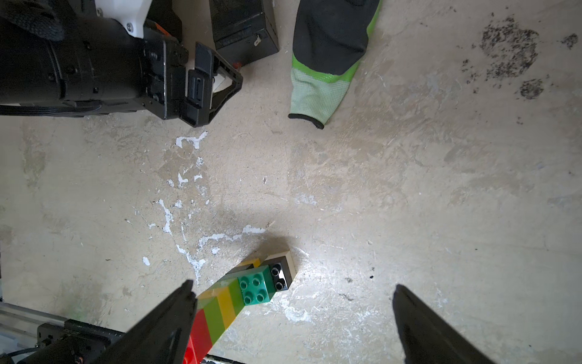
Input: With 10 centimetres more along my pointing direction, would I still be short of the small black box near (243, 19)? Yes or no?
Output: Yes
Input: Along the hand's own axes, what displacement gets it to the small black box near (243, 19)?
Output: You'd move 0.056 metres left, 0.139 metres up and 0.228 metres forward.
